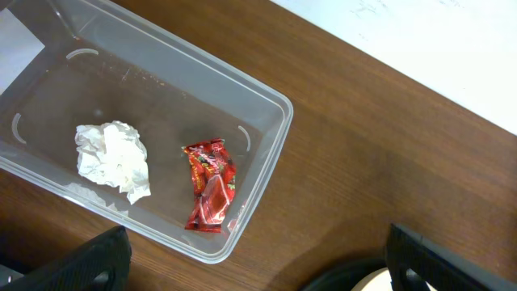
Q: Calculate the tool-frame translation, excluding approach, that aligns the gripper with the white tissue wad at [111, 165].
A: left by 6.6 in, down by 3.1 in
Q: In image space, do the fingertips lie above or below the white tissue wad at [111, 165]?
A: below
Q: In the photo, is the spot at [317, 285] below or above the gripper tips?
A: below
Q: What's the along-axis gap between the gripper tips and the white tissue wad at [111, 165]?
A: 7.4 in
